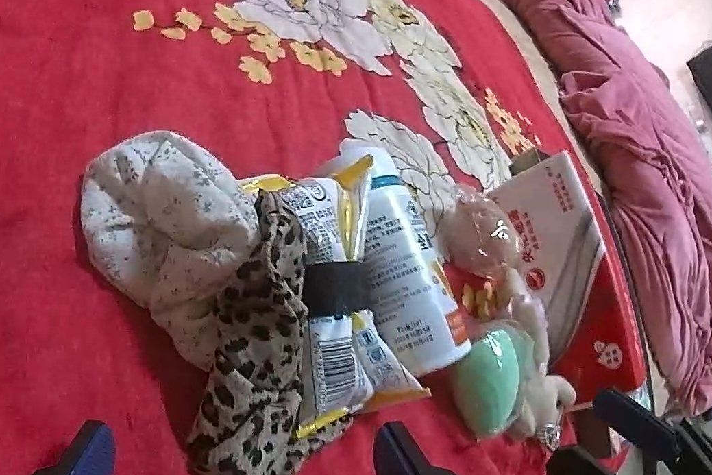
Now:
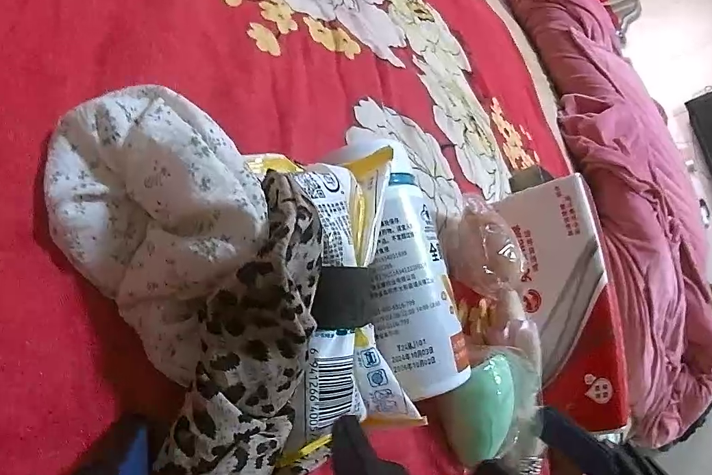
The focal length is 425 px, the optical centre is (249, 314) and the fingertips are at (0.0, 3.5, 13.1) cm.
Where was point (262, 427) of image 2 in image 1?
[274, 398]
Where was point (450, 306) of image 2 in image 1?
[443, 288]
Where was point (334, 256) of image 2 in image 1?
[324, 253]
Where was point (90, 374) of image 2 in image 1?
[132, 368]
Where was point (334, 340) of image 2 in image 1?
[333, 325]
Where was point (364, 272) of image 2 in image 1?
[355, 265]
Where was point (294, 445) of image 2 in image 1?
[307, 417]
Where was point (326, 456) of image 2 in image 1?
[341, 430]
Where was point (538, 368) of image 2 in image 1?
[542, 339]
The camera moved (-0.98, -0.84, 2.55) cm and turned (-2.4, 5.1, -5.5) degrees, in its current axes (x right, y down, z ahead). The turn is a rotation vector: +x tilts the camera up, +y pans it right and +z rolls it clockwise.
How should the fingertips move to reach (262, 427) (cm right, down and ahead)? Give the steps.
In image 1: (274, 398)
Lens distortion: small
Without the rotation = (274, 398) rotated by (2.4, -5.1, 5.5) degrees = (229, 380)
Shift in y = 380 - 427 = -47 px
Pixels from centre = 380 - 314 = 66 px
Depth = (focal length * move down - pixels from centre * move ahead) / shift = (425 * (-0.84) - 66 * 2.55) / (-47) = (-357 - 168.3) / (-47) = -525.3 / (-47) = 11.2 cm
Right of the camera = (x - centre x) * depth / focal length = (262 - 249) * 11.2 / 425 = 0.3 cm
Down from the camera = (y - centre y) * depth / focal length = (427 - 314) * 11.2 / 425 = 3.0 cm
From the fingertips = (right, down, depth) - fingertips = (0.3, 3.0, 11.2) - (0.0, 3.5, 13.1) = (0.3, -0.5, -1.9) cm
Is that point where the fingertips would close? yes
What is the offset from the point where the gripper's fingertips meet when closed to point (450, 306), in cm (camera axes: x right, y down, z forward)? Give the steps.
In image 1: (443, 288)
Lens distortion: large, but it has little effect on this depth
Without the rotation = (443, 288) rotated by (2.4, -5.1, 5.5) degrees = (402, 288)
Shift in x = 402 - 450 = -48 px
Pixels from centre = 402 - 249 = 153 px
Depth = (focal length * move right - pixels from centre * move ahead) / shift = (425 * (-0.98) - 153 * 2.55) / (-48) = (-416.5 - 390.15) / (-48) = -806.65 / (-48) = 16.8 cm
Right of the camera: about 8.7 cm
Down from the camera: about -0.3 cm
From the fingertips = (right, down, depth) - fingertips = (8.7, -0.3, 16.8) - (0.0, 3.5, 13.1) = (8.7, -3.8, 3.7) cm
Is that point where the fingertips would close? no
